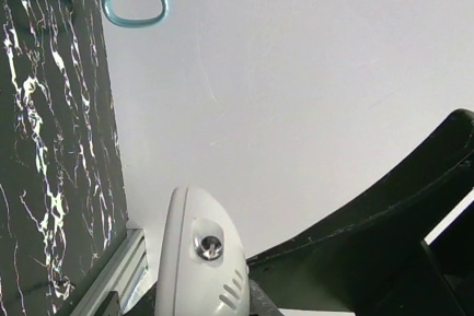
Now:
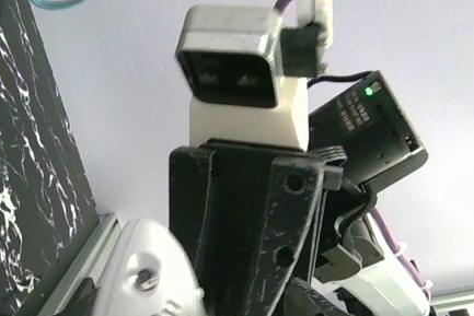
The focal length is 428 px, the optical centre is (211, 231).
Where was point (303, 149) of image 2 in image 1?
hidden
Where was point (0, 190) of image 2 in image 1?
[54, 195]
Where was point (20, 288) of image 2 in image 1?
[57, 294]
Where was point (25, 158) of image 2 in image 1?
[78, 165]
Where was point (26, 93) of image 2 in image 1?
[87, 102]
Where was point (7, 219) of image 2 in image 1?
[56, 223]
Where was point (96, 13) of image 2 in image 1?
[161, 35]
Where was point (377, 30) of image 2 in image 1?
[428, 91]
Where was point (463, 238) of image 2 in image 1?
out of view
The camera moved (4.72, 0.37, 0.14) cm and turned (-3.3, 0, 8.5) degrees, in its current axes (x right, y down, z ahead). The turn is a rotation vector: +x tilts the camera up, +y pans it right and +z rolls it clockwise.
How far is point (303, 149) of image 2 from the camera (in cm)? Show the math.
In image 1: hidden, so can't triangulate
Estimated depth ≈ 20.6 cm
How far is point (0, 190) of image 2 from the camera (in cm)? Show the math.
In image 1: (54, 195)
Lens distortion: small
Corrected for the turn = (54, 195) rotated by (3.3, 0, -8.5) degrees = (48, 194)
Shift in x = 48 - 0 = 48 px
Pixels from centre = 48 - 211 = -163 px
Depth = (focal length · move right - pixels from centre · move ahead) / shift = (428 · 4.72 - (-163) · 0.14) / 48 = (2020.16 - (-22.82)) / 48 = 2042.98 / 48 = 42.6 cm
